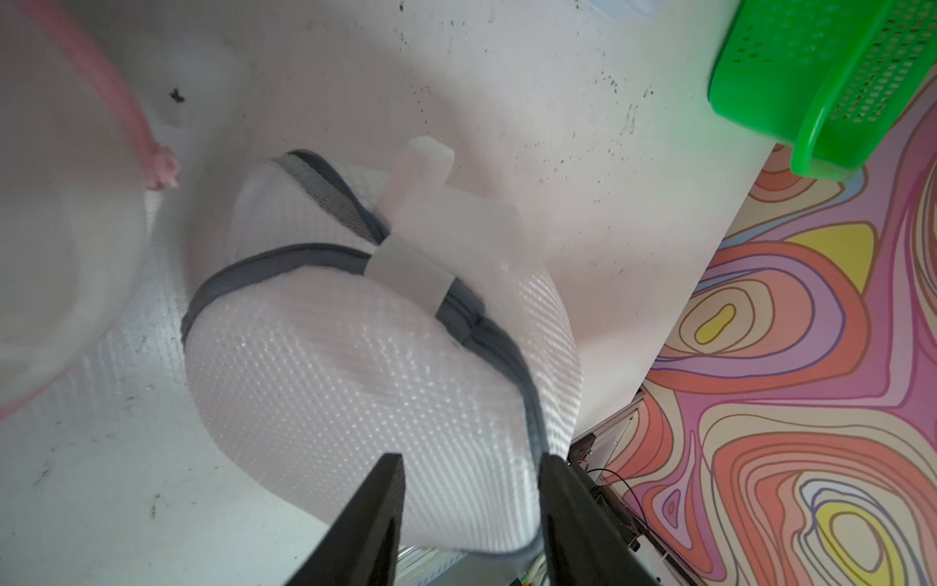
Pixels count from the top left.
If the laundry bag at x=83, y=159 were picked up and set down at the bright green perforated plastic basket at x=821, y=66, it would have traveled across the image to the right.
toward the laundry bag at x=83, y=159, the camera-relative depth direction for the bright green perforated plastic basket at x=821, y=66: closer
